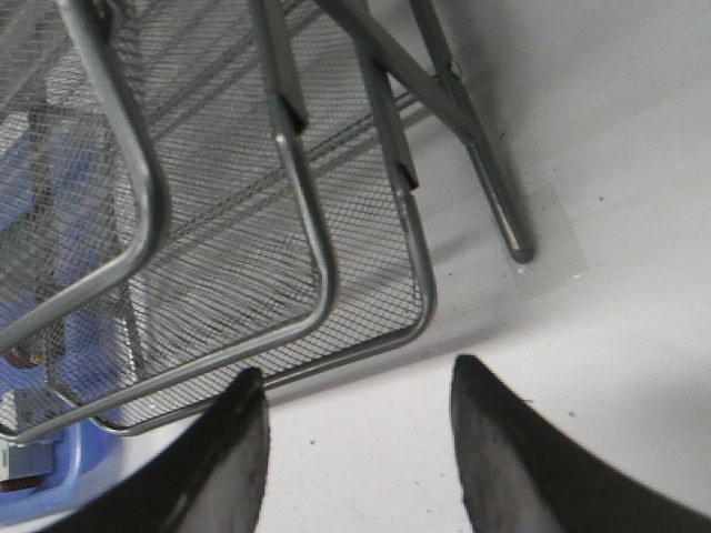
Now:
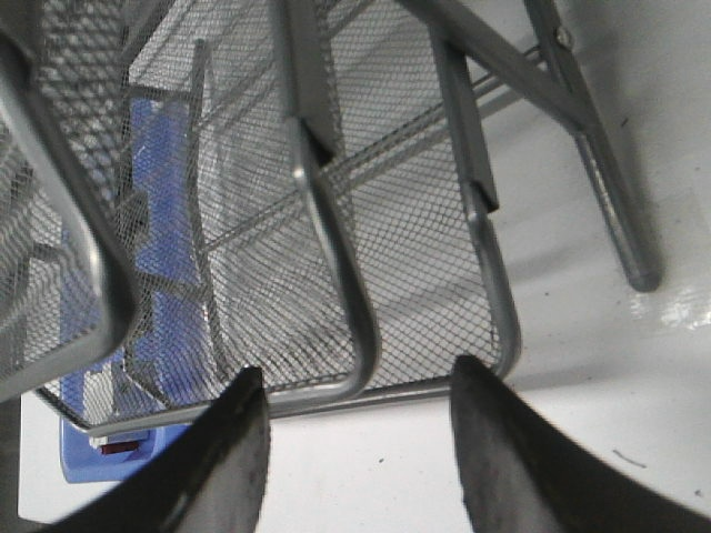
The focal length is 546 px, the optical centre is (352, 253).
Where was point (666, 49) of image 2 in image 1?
[529, 81]
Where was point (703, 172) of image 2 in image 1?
[560, 171]
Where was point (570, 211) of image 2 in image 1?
[465, 206]
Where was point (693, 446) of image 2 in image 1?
[566, 379]
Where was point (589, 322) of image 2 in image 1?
[483, 293]
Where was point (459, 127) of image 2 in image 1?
[385, 125]
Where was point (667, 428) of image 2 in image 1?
[546, 367]
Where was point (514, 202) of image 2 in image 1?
[420, 202]
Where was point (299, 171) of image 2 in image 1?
[280, 137]
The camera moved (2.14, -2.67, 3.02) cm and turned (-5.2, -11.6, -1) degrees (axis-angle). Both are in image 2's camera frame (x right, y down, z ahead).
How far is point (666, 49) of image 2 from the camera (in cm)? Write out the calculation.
Same point in image 1: (529, 81)
Lens distortion: small
With the camera's turn undone = (529, 81) rotated by (5.2, 11.6, 1) degrees = (675, 9)
Disparity in y = 9 - 49 = -40 px
Pixels from centre = 9 - 253 = -244 px
Depth = (focal length × move down - pixels from centre × move ahead) / disparity = (546 × (-2.67) - (-244) × 3.02) / (-40) = (-1457.82 - (-736.88)) / (-40) = -720.94 / (-40) = 18.0 cm
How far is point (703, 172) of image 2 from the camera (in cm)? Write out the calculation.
Same point in image 1: (560, 171)
Lens distortion: small
With the camera's turn undone = (560, 171) rotated by (5.2, 11.6, 1) degrees = (707, 113)
Disparity in y = 113 - 172 = -59 px
Pixels from centre = 113 - 253 = -140 px
Depth = (focal length × move down - pixels from centre × move ahead) / disparity = (546 × (-2.67) - (-140) × 3.02) / (-59) = (-1457.82 - (-422.8)) / (-59) = -1035.02 / (-59) = 17.5 cm
